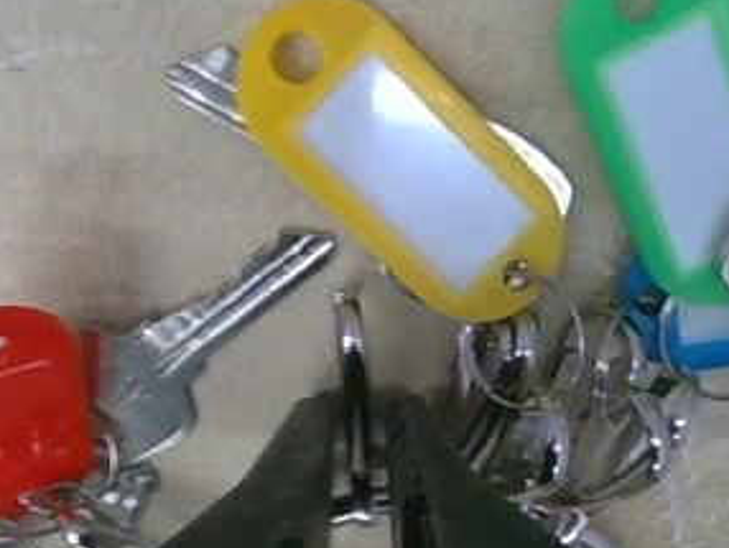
**Question:** the depth at the surface at (95, 421)?
**Answer:** The surface at (95, 421) sits about 6 inches away.

**Question:** Camera distance of the surface at (638, 121)?
**Answer:** 5 inches or so.

**Question:** In this picture, how far from the camera is the surface at (503, 391)?
**Answer:** The depth is 6 inches.

**Question:** Need depth of the surface at (19, 335) from the camera.
**Answer:** Depth: 5 inches.

**Question:** I'd like the distance from the camera to the surface at (327, 245).
**Answer:** 5 inches.

**Question:** Give me the direct distance from the surface at (95, 421) to the surface at (638, 121).
**Answer:** I'd say 3 inches.

